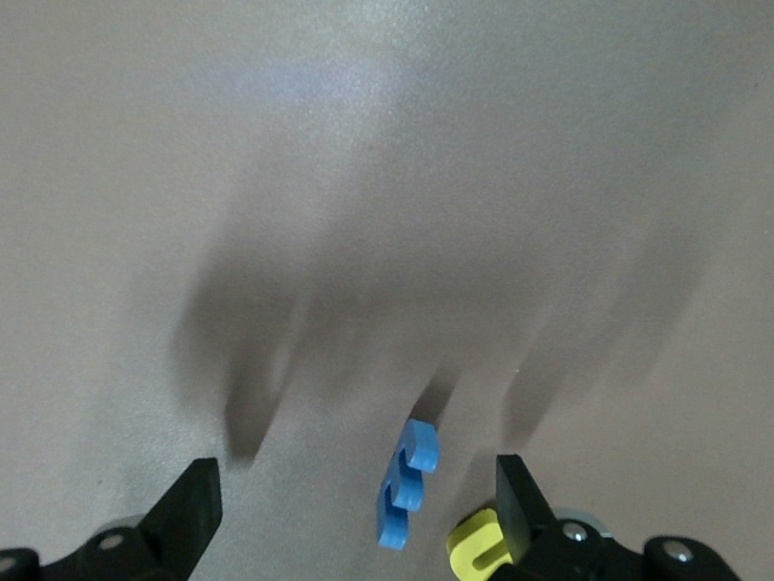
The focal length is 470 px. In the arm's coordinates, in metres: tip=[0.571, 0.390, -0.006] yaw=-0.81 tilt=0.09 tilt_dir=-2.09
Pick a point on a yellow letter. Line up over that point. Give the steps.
Yellow letter: pixel (475, 547)
Where the gripper would land: (359, 462)
Gap right in the image: about 0.040 m
Gap up in the image: about -0.029 m
Image right, in the arm's axes = (cos(yaw), sin(yaw)) = (cos(-0.81), sin(-0.81)) = (0.689, -0.724)
Image up, in the arm's axes = (-sin(yaw), cos(yaw)) = (0.724, 0.689)
Move = gap right * image right + gap up * image up = 0.040 * (0.689, -0.724) + (-0.029) * (0.724, 0.689) = (0.007, -0.049) m
New position = tip + move = (0.571, 0.390) + (0.007, -0.049) = (0.578, 0.341) m
Length of the move = sqrt(0.007^2 + (-0.049)^2) = 0.049 m
Lined up to begin with (within 0.02 m)? 0.049 >= 0.02, so no
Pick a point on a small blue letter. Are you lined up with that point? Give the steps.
Small blue letter: pixel (404, 496)
Where the gripper would land: (359, 462)
Gap right in the image: about 0.015 m
Gap up in the image: about 0.004 m
Image right, in the arm's axes = (cos(yaw), sin(yaw)) = (cos(-0.81), sin(-0.81)) = (0.689, -0.724)
Image up, in the arm's axes = (-sin(yaw), cos(yaw)) = (0.724, 0.689)
Move = gap right * image right + gap up * image up = 0.015 * (0.689, -0.724) + 0.004 * (0.724, 0.689) = (0.013, -0.008) m
New position = tip + move = (0.571, 0.390) + (0.013, -0.008) = (0.584, 0.382) m
Length of the move = sqrt(0.013^2 + (-0.008)^2) = 0.015 m
Lined up (within 0.02 m)? 0.015 < 0.02, so yes
